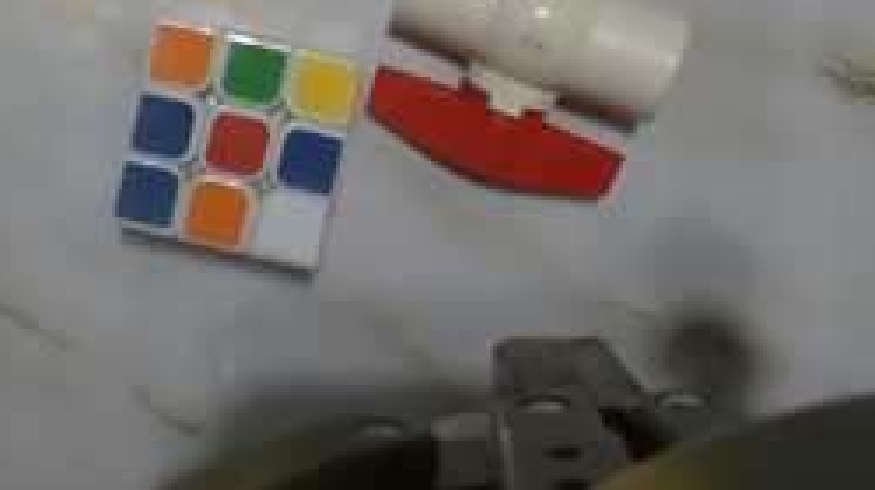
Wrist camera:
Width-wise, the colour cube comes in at 5.4 cm.
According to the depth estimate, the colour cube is 39.9 cm from the camera.
